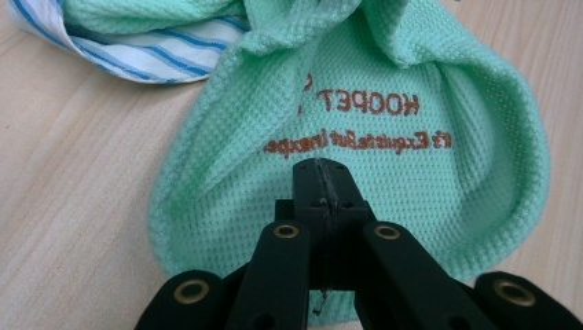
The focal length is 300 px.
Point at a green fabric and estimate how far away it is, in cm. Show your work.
Pixel: (444, 154)
Edge pixels: (179, 135), (544, 141)
Span in pixels = sqrt((544 - 179)**2 + (141 - 135)**2) = 365 px
Actual span ~ 13.0 cm
Distance = focal length * actual span / span in pixels = 300 * 13.0 / 365 = 10.7 cm
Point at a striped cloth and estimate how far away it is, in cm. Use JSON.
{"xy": [171, 55], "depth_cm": 11.8}
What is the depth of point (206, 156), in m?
0.092
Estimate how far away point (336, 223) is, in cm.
7.5
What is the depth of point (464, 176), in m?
0.110
